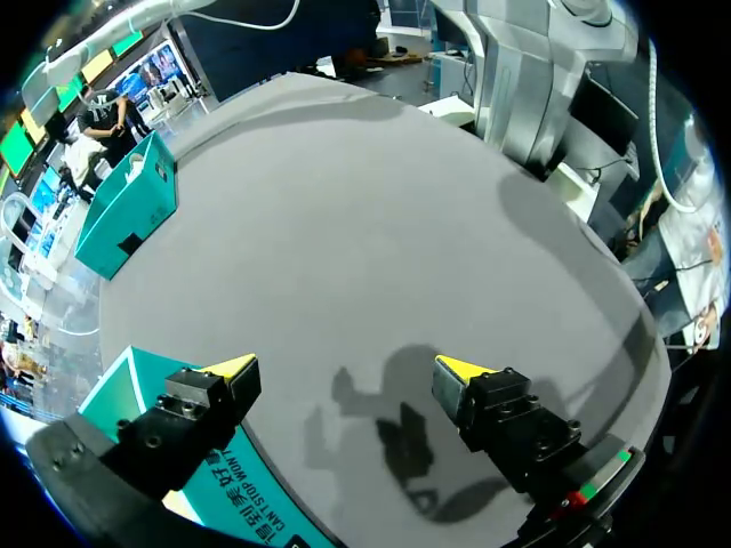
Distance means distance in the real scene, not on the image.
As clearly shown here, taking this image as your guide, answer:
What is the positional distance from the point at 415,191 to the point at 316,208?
154mm

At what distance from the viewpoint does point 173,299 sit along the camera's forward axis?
12.93 inches

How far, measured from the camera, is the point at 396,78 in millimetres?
2361

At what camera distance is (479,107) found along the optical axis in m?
0.632

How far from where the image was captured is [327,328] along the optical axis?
27.6 cm

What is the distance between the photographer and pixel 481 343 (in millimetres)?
241

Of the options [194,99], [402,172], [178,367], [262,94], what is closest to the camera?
[178,367]

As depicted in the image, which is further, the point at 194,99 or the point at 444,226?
the point at 194,99

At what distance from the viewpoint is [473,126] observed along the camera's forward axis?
78.6 cm

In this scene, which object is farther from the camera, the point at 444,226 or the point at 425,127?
the point at 425,127

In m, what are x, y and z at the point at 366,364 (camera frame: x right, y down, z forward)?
(0.011, 0.102, 0.251)

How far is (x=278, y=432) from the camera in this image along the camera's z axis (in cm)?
22.5

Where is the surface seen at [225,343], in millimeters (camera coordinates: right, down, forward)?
(-176, 97, 284)

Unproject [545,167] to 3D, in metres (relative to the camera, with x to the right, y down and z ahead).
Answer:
(0.680, -0.376, 0.606)

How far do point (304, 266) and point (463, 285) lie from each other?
20.6 cm

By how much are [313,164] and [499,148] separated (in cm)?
63.1

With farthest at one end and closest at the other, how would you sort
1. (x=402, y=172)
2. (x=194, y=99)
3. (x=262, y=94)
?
(x=194, y=99) → (x=262, y=94) → (x=402, y=172)

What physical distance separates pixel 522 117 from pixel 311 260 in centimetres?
72.6

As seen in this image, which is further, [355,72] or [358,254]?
[355,72]

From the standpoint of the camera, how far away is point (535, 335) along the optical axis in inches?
9.06

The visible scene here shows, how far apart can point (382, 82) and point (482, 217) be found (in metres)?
3.012

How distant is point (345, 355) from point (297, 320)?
0.074 m

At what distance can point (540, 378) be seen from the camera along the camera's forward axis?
0.205 m
